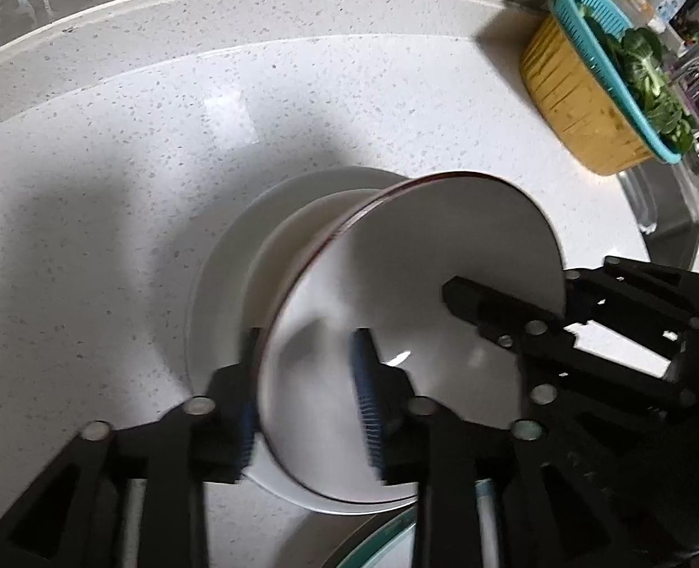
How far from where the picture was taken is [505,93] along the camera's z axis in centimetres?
34.0

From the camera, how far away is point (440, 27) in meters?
0.311

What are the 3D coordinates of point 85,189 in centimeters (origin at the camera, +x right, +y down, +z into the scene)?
(-17.4, -6.0, 17.6)

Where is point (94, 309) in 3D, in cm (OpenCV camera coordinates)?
(-15.0, 1.9, 16.7)

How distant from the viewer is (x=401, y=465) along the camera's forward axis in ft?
0.234

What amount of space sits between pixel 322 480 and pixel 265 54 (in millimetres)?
301

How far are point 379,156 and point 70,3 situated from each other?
0.265 meters

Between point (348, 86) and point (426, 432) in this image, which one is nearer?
point (426, 432)

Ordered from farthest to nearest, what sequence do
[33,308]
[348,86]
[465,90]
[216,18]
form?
[465,90] → [348,86] → [216,18] → [33,308]

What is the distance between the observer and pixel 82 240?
170mm

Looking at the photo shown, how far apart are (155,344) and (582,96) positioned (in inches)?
18.11

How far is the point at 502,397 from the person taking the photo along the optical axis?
14.0cm

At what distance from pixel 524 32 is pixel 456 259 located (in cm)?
46.0

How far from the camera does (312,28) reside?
0.824ft

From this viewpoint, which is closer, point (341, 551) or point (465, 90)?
point (341, 551)

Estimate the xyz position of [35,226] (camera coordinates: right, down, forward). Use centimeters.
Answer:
(-20.4, -3.3, 15.7)

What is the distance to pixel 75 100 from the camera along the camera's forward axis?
180 millimetres

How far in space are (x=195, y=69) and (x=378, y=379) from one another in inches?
10.43

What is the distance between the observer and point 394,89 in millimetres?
277

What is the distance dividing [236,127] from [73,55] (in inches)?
5.80

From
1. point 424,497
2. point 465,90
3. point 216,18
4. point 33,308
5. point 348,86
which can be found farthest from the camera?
point 465,90

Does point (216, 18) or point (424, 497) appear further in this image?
point (216, 18)

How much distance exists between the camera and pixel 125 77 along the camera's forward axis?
19.8 centimetres
